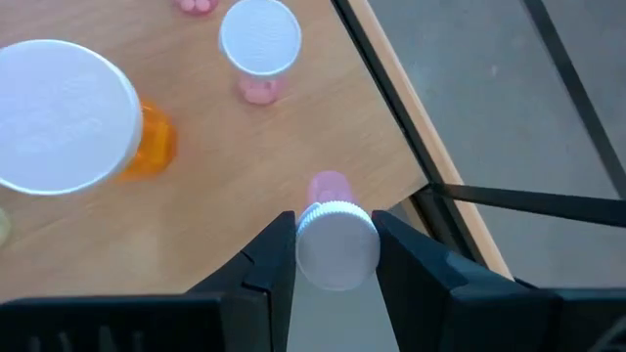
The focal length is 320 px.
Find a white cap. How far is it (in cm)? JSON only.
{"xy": [70, 107], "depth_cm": 9.1}
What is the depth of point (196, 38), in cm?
15.9
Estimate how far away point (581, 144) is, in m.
1.213
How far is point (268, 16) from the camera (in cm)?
10.4
